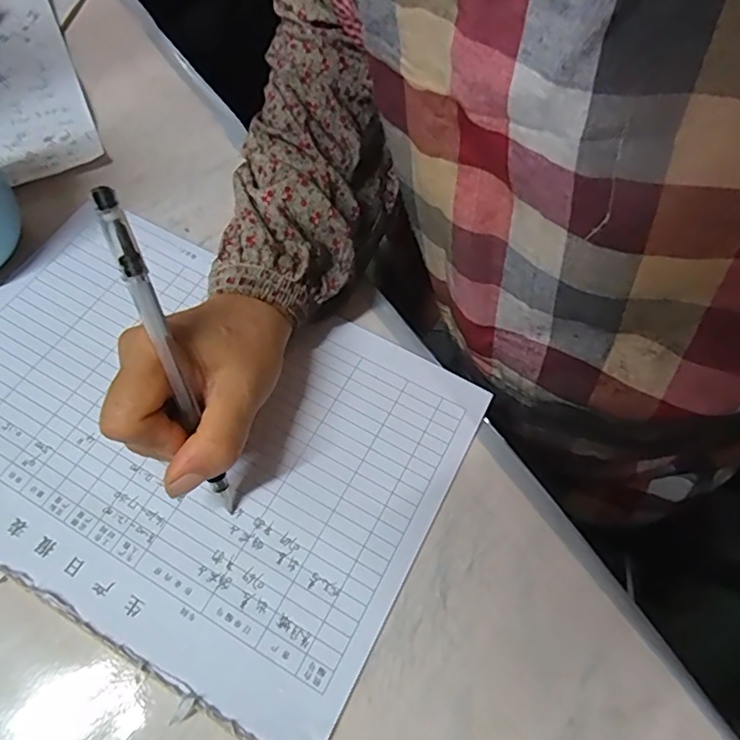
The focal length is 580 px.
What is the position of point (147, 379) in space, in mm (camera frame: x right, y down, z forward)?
(-93, 4, 232)

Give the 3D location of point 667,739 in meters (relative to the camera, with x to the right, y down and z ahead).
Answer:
(0.130, 0.163, 0.267)

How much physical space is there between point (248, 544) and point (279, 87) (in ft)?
0.817

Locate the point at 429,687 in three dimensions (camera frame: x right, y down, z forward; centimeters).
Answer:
(2.6, 14.4, 26.3)

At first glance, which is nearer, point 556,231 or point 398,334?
point 556,231

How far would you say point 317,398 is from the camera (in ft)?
1.057

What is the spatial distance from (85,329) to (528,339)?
0.253 meters

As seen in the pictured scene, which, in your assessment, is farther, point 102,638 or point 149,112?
point 149,112

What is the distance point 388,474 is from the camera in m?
0.306

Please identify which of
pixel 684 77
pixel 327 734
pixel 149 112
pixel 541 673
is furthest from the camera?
pixel 149 112

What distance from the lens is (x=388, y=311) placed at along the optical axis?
35.8 centimetres

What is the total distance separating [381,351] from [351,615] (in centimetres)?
14.7

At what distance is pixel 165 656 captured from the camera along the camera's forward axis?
0.816 ft

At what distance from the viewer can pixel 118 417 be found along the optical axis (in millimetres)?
225

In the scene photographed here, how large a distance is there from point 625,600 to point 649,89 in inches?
8.89

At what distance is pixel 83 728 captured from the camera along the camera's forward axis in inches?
9.13

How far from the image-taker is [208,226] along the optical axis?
14.71 inches

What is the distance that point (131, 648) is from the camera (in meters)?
0.248

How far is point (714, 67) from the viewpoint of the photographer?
0.604 feet

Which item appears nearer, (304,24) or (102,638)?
(102,638)

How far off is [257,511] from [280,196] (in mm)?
164

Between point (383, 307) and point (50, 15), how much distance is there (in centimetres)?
38.3

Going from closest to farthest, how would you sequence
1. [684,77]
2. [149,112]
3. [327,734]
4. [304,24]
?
1. [684,77]
2. [327,734]
3. [304,24]
4. [149,112]
